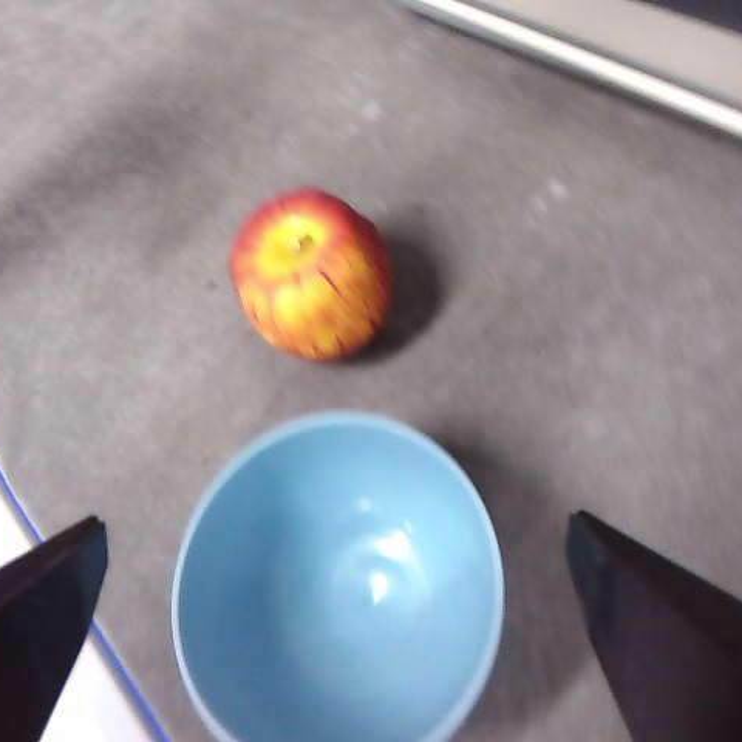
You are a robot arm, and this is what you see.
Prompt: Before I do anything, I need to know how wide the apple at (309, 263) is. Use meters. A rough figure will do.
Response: 0.07 m

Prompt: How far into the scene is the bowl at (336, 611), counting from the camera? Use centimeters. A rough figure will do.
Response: 29 cm

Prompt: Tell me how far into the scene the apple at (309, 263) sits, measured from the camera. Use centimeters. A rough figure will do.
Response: 29 cm

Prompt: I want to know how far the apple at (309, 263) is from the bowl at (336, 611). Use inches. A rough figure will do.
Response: 6 in

